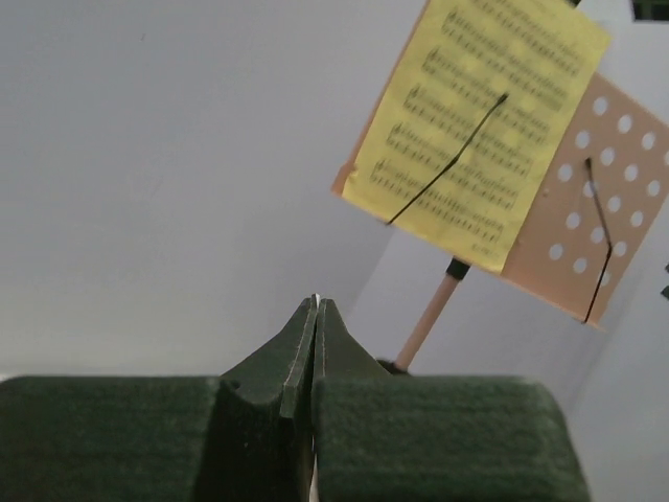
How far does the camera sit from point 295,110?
2.165 feet

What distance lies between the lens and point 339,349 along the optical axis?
9.6cm

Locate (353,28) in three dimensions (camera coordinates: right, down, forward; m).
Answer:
(0.025, -0.361, 0.646)

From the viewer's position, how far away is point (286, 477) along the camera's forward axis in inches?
2.62

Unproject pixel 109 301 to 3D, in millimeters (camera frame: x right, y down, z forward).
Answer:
(-349, 69, 620)

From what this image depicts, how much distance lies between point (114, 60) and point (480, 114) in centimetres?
43.3

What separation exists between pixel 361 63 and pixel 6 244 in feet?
1.895

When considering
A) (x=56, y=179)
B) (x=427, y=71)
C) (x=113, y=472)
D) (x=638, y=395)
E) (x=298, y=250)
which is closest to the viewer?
(x=113, y=472)

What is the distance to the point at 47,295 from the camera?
56.1 cm

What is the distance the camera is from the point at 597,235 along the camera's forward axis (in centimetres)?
50.9

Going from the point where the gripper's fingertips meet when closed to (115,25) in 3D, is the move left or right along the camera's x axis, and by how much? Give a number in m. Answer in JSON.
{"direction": "left", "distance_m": 0.254}

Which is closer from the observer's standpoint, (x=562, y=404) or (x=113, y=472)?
(x=113, y=472)

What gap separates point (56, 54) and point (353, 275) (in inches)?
26.22

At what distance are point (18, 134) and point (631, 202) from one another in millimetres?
744

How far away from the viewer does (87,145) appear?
0.511 m

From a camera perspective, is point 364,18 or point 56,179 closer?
point 56,179

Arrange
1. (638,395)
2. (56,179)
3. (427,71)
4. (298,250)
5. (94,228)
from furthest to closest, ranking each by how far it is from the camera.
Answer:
(298,250)
(638,395)
(94,228)
(56,179)
(427,71)

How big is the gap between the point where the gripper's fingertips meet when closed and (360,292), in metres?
0.852

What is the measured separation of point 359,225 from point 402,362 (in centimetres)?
39.9

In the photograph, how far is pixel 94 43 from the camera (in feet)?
1.544

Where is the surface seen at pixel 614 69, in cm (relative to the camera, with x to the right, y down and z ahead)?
(46.2, -31.2, 67.8)

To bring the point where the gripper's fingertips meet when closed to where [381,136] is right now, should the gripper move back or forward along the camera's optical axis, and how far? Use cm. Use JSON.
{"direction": "forward", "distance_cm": 26.3}

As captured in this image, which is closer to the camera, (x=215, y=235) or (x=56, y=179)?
(x=56, y=179)

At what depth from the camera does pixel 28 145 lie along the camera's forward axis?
0.475m

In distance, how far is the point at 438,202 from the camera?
1.471ft

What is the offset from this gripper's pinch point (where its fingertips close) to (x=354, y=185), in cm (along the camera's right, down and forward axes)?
(2.4, -9.0, 26.4)

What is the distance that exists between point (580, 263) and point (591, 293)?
0.154 feet
